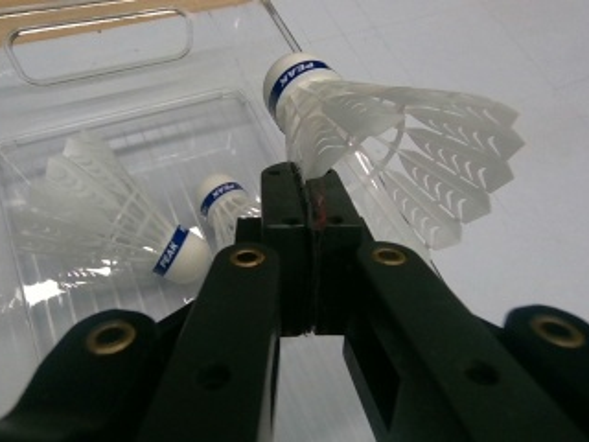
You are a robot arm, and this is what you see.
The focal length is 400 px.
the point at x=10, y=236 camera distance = 0.195 m
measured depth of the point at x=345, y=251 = 0.086 m
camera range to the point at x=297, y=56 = 0.130 m
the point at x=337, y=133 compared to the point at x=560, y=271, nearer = the point at x=337, y=133
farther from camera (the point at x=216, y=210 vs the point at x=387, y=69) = the point at x=387, y=69
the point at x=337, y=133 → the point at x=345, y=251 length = 0.036 m
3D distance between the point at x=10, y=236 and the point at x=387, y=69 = 0.272 m
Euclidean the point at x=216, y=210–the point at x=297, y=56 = 0.090 m
